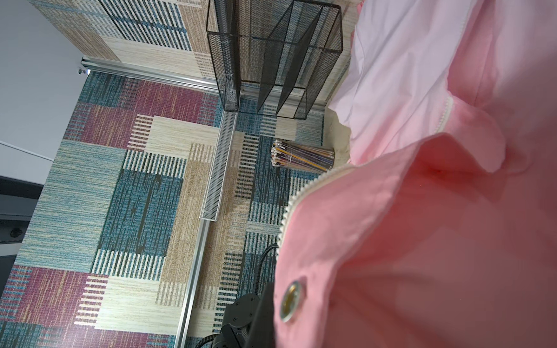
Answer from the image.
Quick check: how far is the point at column 195, row 257 from the point at column 149, row 229 in centimeters? No need to be exact. Digits only. -> 19
Please tell me the depth of the point at column 497, row 78 as seen from the camera. I need it in centimeters. No need to be exact. Digits only. -> 18
I want to know how far the point at column 149, row 229 is from the camera. I need it in centimeters. No need to be exact. Digits only. -> 74
Give me the direct distance from the point at column 497, row 78 to the point at column 514, row 36. I need it in centimeters. No need to be exact. Digits only. -> 3
